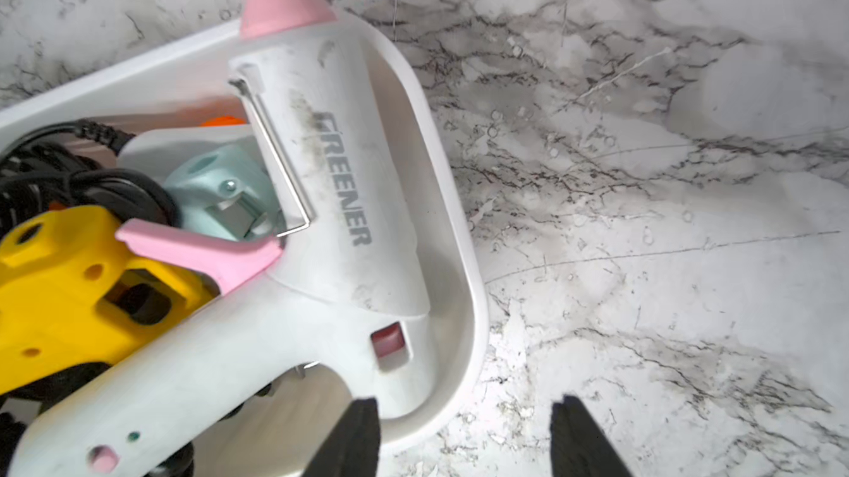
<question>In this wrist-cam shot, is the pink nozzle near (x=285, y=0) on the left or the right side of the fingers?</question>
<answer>Left!</answer>
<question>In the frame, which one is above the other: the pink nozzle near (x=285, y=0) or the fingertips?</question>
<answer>In the frame, the pink nozzle near (x=285, y=0) is above the fingertips.</answer>
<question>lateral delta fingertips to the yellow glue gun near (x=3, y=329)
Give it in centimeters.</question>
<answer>Close to 14.1 centimeters to the left.</answer>
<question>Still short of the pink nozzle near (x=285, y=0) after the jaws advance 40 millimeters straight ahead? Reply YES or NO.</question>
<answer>YES</answer>
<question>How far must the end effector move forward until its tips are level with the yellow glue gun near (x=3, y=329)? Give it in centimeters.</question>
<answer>Close to 3.3 centimeters.</answer>
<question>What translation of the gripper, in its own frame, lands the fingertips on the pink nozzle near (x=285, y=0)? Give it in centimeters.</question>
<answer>It's 5.7 centimeters to the left, 7.7 centimeters up and 8.0 centimeters forward.</answer>
